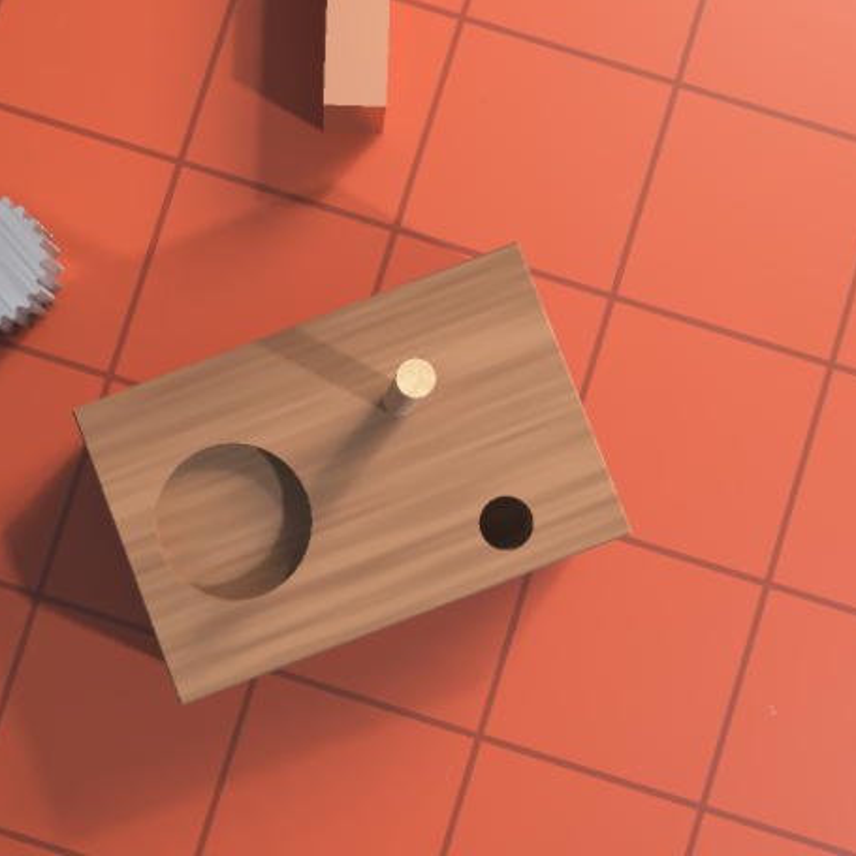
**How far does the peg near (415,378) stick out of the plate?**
approx. 57 mm

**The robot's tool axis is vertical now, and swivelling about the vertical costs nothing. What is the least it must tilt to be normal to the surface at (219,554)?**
approx. 0°

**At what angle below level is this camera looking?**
approx. 85°

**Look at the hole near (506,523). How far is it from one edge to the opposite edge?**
approx. 12 mm

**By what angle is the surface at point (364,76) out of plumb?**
approx. 90°

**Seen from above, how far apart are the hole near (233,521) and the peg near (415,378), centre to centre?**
approx. 45 mm

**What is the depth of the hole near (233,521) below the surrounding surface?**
approx. 7 mm

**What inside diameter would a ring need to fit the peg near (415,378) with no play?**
approx. 7 mm

